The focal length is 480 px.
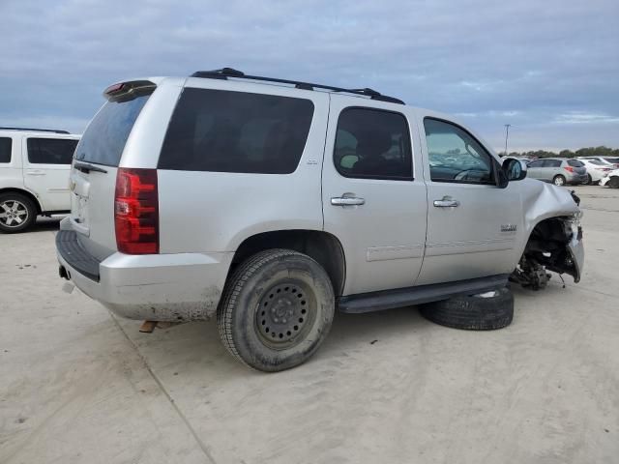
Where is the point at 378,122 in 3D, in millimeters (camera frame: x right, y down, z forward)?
(540, -856, 3752)

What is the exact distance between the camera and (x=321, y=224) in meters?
3.31

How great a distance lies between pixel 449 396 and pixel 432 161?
6.16ft

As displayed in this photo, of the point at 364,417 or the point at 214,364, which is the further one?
the point at 214,364

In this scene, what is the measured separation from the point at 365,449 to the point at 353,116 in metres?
2.29

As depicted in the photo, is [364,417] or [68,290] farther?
[68,290]

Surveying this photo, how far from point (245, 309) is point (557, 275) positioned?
16.6 ft

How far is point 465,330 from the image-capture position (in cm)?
423

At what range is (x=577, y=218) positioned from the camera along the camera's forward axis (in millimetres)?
5156

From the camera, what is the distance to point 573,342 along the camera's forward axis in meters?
4.02

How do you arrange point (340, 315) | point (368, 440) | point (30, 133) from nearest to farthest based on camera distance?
point (368, 440) → point (340, 315) → point (30, 133)

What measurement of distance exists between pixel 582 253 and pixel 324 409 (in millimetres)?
3868

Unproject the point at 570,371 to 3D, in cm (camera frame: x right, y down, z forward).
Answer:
(187, 100, 345)

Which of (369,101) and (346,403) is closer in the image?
(346,403)

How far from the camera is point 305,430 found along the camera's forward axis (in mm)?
2662

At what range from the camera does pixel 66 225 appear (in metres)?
3.88

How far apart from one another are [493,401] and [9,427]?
283 cm

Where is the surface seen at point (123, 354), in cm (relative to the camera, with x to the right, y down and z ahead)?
(-140, 92, 360)

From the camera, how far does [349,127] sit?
11.7ft

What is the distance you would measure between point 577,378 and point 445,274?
1255 millimetres

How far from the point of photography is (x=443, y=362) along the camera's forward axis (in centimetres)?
357

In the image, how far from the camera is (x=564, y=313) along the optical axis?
480cm

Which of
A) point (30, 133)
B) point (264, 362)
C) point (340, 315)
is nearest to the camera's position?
point (264, 362)
